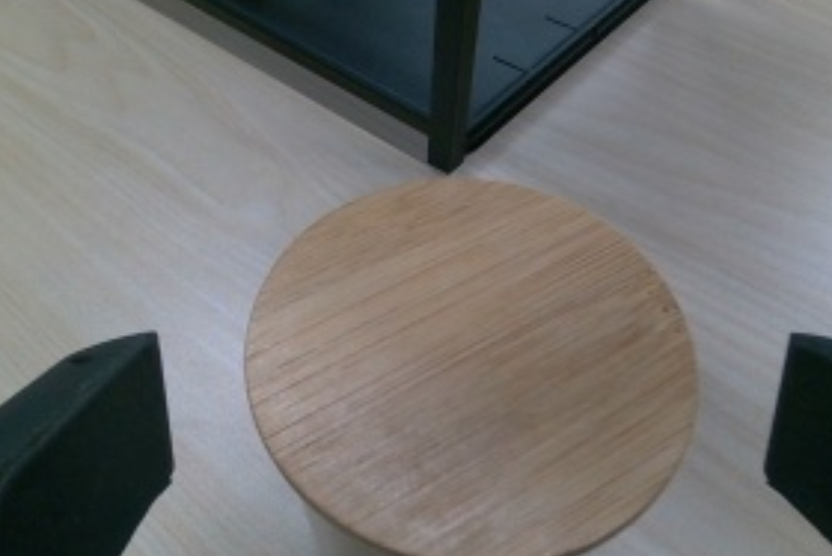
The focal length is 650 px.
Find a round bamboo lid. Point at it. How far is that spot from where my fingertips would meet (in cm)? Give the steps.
Where the fingertips would meet: pixel (460, 352), depth ≈ 11.2 cm
Round bamboo lid: pixel (470, 364), depth ≈ 9.5 cm
Forward = object depth - fingertip depth = 9.5 - 11.2 = -1.7 cm
Right of the fingertips ≈ 0.0 cm
Down from the fingertips ≈ 0.1 cm
Total distance = sqrt(forward^2 + right^2 + down^2) = sqrt((-1.7)^2 + 0.0^2 + 0.1^2) = 1.7 cm
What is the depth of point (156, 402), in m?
0.088
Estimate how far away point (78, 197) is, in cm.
22.8
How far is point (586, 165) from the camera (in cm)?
24.3
